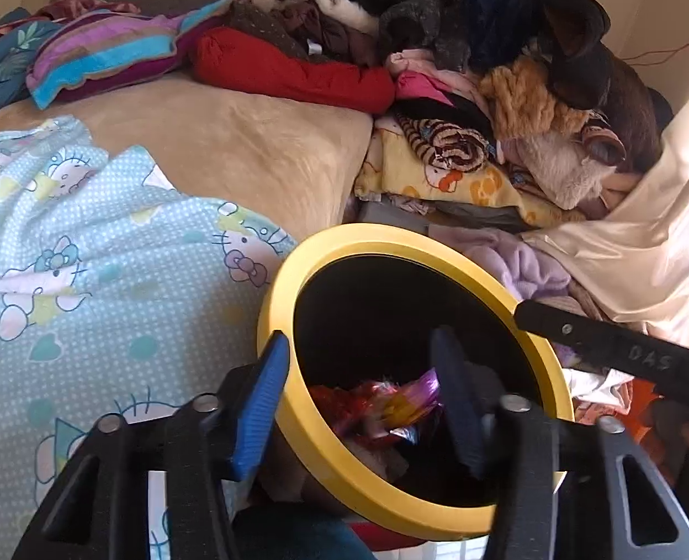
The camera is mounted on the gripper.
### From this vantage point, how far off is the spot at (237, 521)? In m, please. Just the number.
0.189

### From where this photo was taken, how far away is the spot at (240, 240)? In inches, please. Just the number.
11.7

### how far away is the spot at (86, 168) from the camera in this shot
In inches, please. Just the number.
11.6

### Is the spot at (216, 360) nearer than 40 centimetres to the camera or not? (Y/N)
Y

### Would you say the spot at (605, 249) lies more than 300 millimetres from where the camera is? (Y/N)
Y

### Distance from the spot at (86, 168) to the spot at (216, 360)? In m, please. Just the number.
0.289

